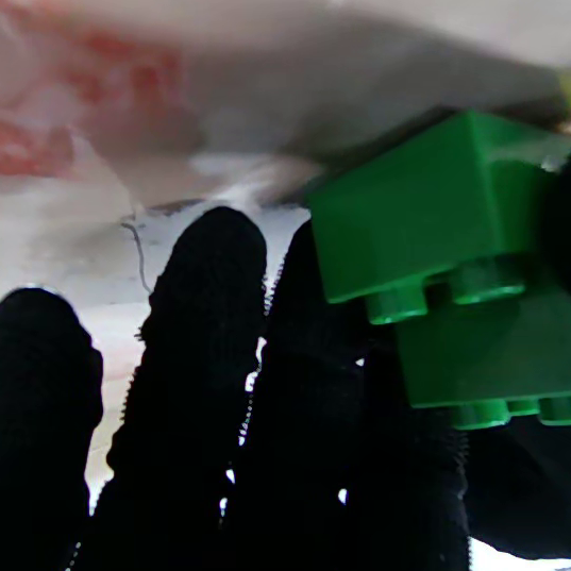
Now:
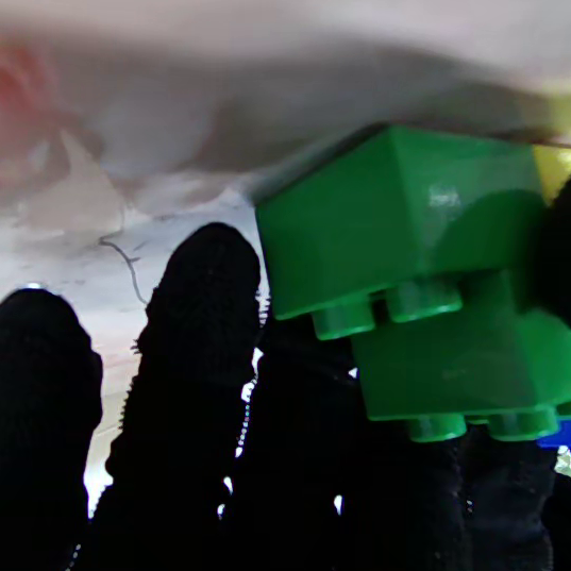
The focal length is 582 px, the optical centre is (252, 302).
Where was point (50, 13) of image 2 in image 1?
[205, 21]
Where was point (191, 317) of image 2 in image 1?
moved
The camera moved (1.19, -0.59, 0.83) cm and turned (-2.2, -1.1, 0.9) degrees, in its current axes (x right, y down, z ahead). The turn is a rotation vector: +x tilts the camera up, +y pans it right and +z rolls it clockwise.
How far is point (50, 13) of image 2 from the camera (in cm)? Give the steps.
In image 1: (205, 21)
Lens distortion: small
Without the rotation = (205, 21) rotated by (2.2, 1.1, -0.9) degrees = (211, -6)
Shift in x = 211 - 50 = 161 px
Pixels from centre = 211 - 252 = -41 px
Depth = (focal length × move right - pixels from centre × move ahead) / shift = (582 × 1.19 - (-41) × 0.83) / 161 = (692.58 - (-34.03)) / 161 = 726.61 / 161 = 4.5 cm
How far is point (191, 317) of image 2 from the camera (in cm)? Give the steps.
In image 1: it moved, so can't triangulate
Depth by eye ≈ 8.9 cm
